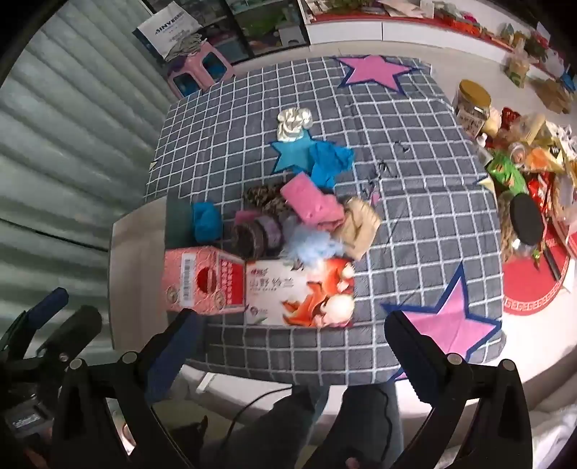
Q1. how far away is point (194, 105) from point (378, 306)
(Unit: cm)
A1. About 68.1 centimeters

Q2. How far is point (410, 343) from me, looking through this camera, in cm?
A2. About 7.8 centimeters

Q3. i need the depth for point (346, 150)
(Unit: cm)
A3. About 35.3 centimeters

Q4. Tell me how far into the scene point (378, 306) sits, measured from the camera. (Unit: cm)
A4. About 31.6 centimeters

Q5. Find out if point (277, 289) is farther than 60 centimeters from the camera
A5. No

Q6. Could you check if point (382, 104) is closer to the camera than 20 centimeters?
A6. No

